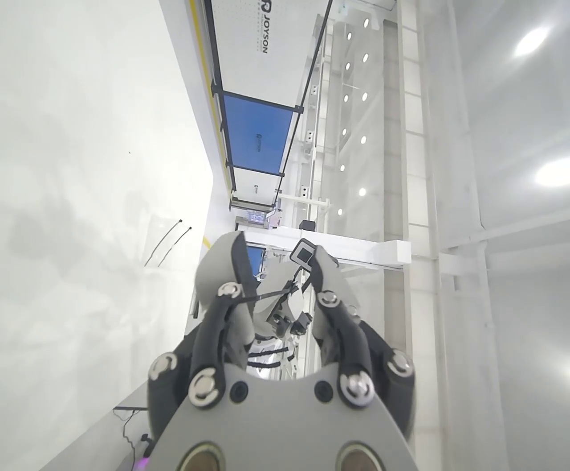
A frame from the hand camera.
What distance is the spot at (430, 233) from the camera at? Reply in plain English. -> Around 293 cm.
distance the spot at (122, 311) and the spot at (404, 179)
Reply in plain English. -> Roughly 373 cm.
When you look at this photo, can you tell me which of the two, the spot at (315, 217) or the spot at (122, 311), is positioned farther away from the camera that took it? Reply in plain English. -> The spot at (315, 217) is the more distant one.
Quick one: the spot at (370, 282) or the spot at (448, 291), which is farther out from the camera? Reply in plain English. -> The spot at (370, 282), it's more distant.
